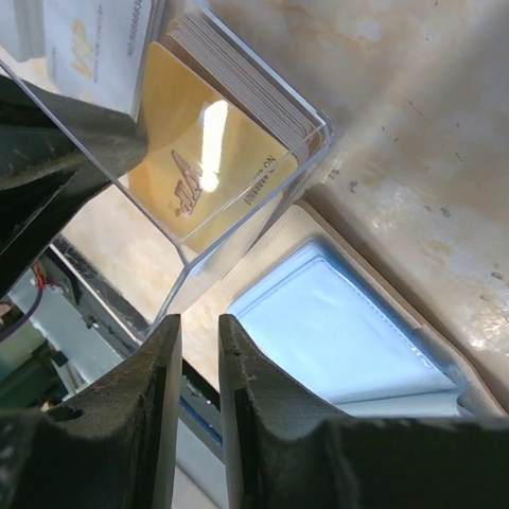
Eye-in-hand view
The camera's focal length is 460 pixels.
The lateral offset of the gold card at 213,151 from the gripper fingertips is 0.4 cm to the right.
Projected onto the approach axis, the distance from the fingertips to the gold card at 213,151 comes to 3.2 cm.
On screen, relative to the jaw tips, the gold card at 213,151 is higher.
